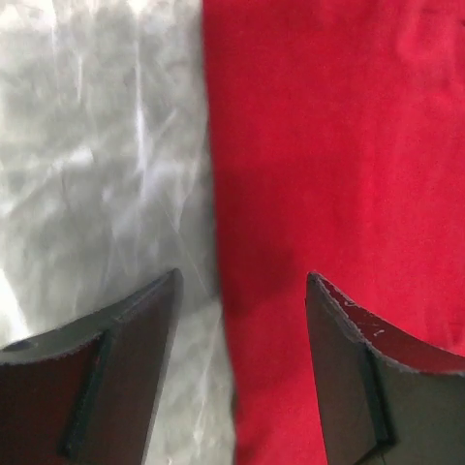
how far ahead along the gripper direction is the red cloth near (373, 121)
Around 7.8 cm
which way to nudge the arm for the red cloth near (373, 121), left or right
Right
